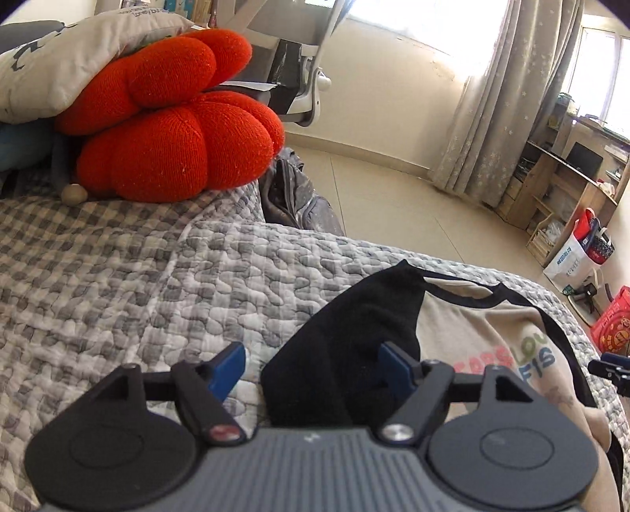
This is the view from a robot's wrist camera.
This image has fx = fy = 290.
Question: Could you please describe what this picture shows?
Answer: The picture shows a bedroom seen from above a bed with a grey and white checked quilt, with a black and beige top and plush red items on it, and a chair, curtains and a desk in the background.

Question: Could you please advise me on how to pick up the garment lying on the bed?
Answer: Gently pinch a fold of the fabric and lift it slowly so that it doesn't snag on the bedding.

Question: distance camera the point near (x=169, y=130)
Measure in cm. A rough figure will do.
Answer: Around 31 centimetres.

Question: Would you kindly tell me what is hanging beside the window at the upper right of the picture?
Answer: It is a grey curtain with a pattern of small light spots.

